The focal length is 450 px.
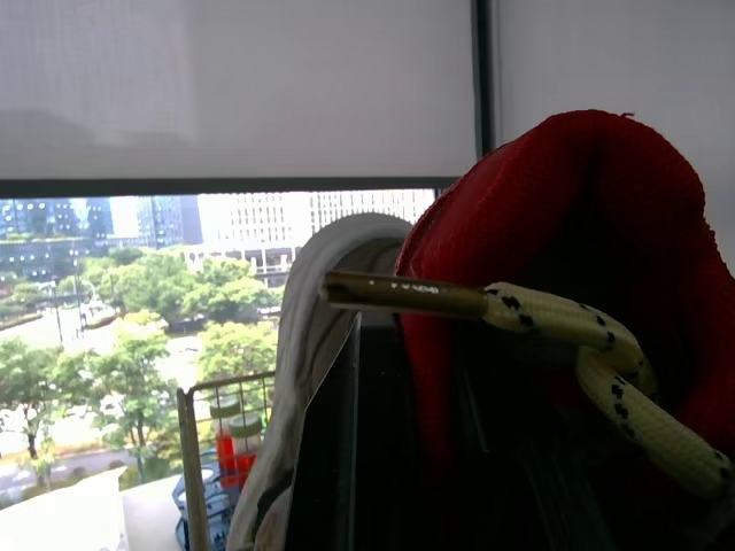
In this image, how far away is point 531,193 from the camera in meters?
0.065

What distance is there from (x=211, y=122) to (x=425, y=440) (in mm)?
896

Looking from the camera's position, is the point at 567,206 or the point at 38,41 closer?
the point at 567,206

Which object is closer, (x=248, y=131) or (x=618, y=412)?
(x=618, y=412)

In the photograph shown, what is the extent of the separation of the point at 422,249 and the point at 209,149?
867 mm

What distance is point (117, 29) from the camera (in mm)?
748

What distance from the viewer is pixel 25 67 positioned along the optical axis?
2.273 ft

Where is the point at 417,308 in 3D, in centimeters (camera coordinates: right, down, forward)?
(0.6, 0.4, 6.0)

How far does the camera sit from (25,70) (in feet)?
2.275

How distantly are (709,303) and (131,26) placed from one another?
3.044 ft

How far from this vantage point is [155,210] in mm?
839

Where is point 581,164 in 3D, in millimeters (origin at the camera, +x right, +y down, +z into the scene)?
(32, -17, 68)

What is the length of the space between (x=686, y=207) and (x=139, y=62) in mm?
905

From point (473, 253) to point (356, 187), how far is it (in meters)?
0.965

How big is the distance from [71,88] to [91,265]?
299 mm

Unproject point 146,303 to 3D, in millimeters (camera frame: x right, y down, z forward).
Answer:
(-428, 53, 863)

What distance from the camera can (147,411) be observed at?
2.905 feet

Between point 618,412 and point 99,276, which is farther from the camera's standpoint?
point 99,276

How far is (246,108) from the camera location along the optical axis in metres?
0.875

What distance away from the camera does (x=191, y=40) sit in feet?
2.655

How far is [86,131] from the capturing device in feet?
2.453
